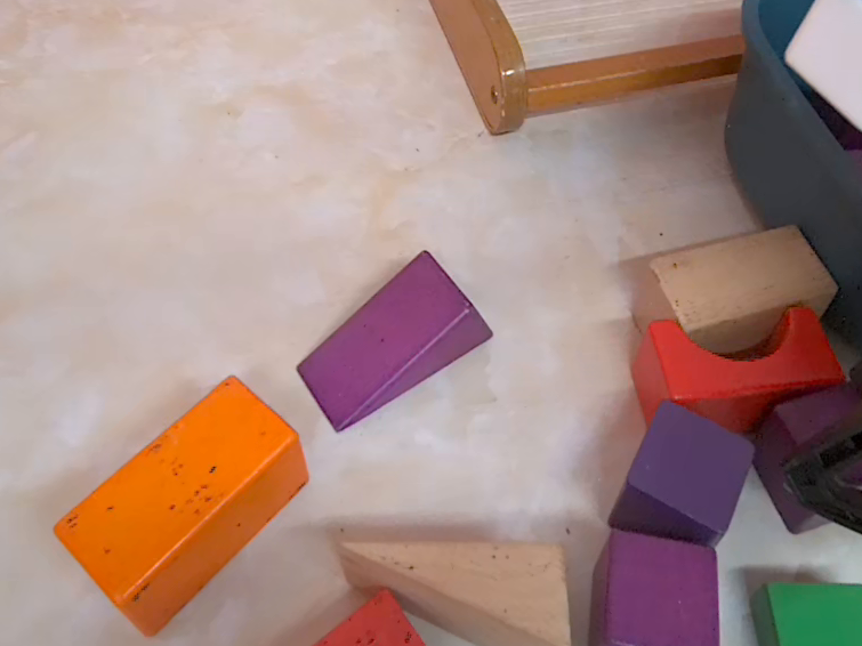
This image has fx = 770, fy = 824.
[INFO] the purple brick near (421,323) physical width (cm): 3
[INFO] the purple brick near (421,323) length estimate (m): 0.06
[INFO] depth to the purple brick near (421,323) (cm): 25
